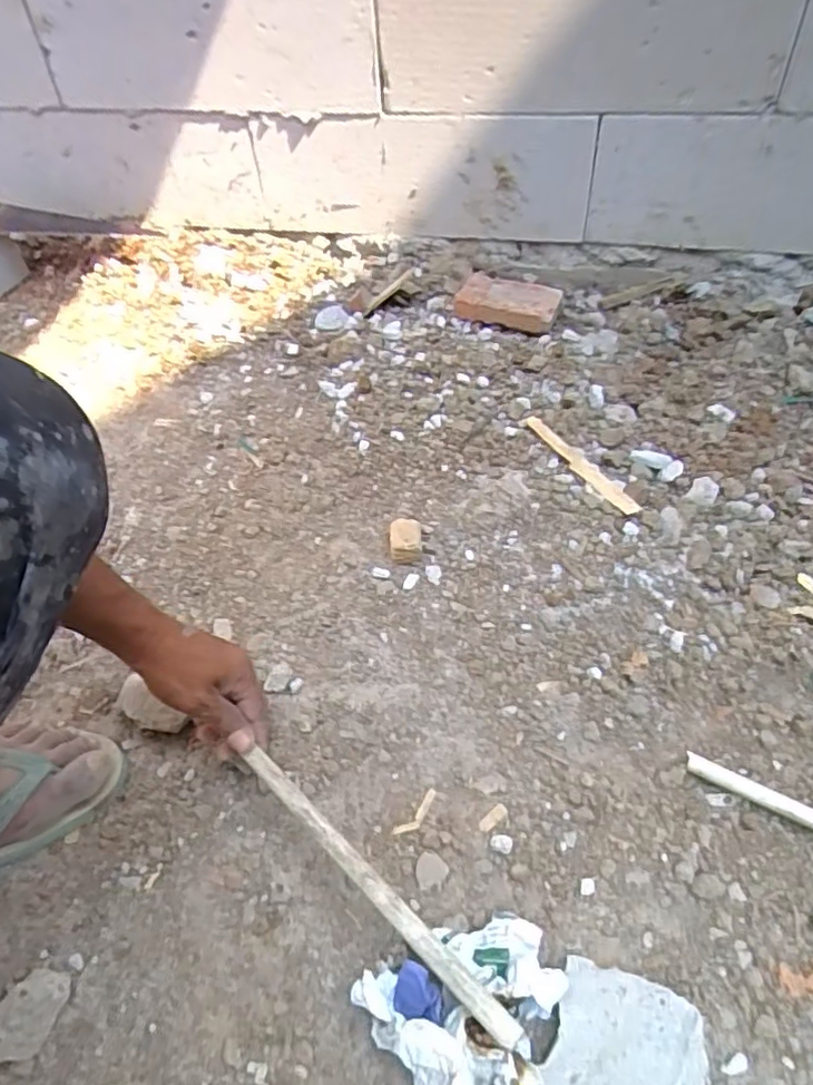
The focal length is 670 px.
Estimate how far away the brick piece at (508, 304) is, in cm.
108.3
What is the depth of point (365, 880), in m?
0.47
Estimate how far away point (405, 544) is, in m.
0.75
